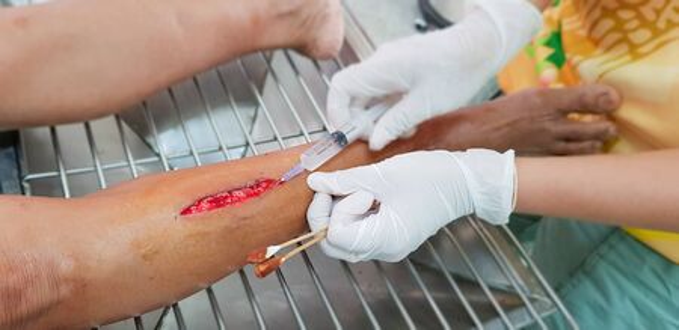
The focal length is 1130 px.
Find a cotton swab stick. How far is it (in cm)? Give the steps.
Position in the image: (275, 249)
Edges: (248, 259), (326, 228)
Size in the image = √((326 - 248)² + (259 - 228)²) = 84 px
Actual size ≈ 6.4 cm
Depth = focal length · actual size / size in the image = 1130 · 6.4 / 84 = 86.1 cm
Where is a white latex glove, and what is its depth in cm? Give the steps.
Position in the image: (408, 201)
Edges: (310, 225), (513, 175)
Size in the image = √((513 - 310)² + (225 - 175)²) = 209 px
Actual size ≈ 16.8 cm
Depth = focal length · actual size / size in the image = 1130 · 16.8 / 209 = 90.8 cm
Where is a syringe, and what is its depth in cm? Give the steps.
Position in the image: (335, 142)
Edges: (281, 180), (387, 104)
Size in the image = √((387 - 281)² + (180 - 104)²) = 130 px
Actual size ≈ 11.3 cm
Depth = focal length · actual size / size in the image = 1130 · 11.3 / 130 = 98.2 cm
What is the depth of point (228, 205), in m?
0.92
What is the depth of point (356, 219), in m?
0.89
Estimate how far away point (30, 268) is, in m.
0.83
